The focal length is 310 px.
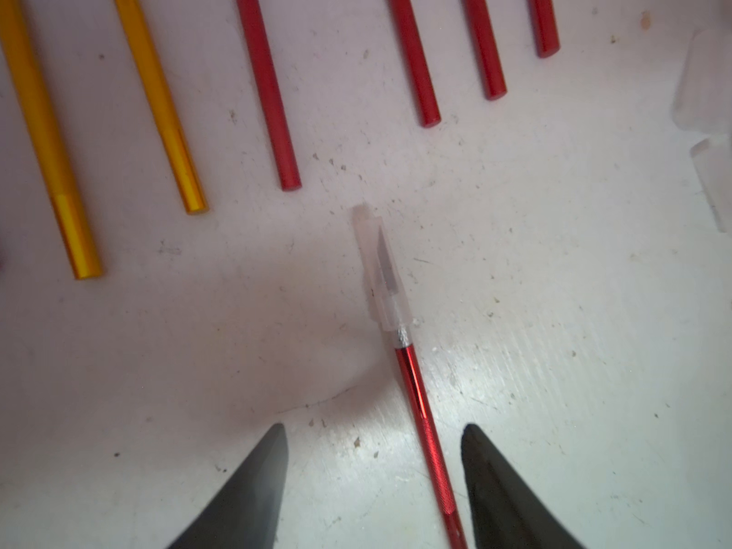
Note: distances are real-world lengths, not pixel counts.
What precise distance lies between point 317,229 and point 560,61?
0.12 metres

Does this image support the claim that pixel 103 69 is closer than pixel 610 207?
Yes

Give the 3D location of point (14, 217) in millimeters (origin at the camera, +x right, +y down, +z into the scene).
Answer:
(-119, -18, 107)

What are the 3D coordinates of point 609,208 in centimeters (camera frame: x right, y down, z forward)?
(11.1, -2.8, 13.6)

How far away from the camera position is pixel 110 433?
0.11 m

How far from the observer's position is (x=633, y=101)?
135 mm

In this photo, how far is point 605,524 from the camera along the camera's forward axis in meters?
0.14

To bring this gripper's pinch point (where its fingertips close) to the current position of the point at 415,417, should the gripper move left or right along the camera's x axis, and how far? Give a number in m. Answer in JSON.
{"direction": "right", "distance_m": 0.018}

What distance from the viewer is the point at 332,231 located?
12.1 cm

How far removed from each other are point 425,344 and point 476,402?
0.03 meters

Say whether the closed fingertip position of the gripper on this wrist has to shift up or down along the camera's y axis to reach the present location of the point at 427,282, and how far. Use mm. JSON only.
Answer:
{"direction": "up", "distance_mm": 46}

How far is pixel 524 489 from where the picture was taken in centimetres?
6.9

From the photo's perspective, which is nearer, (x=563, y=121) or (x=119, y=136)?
(x=119, y=136)

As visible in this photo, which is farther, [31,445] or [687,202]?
[687,202]

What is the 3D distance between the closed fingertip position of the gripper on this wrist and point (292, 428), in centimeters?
4.2

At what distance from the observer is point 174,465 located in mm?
117

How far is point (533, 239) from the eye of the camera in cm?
13.2

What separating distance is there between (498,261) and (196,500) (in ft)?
0.49

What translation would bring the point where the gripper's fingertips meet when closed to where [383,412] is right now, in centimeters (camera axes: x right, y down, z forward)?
(0.5, 0.4, 3.1)

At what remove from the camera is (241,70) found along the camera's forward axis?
114mm

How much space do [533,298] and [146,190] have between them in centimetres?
15.9

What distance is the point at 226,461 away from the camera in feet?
0.39

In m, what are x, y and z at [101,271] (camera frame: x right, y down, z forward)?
(-0.092, -0.001, 0.110)

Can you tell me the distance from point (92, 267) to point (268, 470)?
0.290ft

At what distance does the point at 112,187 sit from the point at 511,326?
163 mm
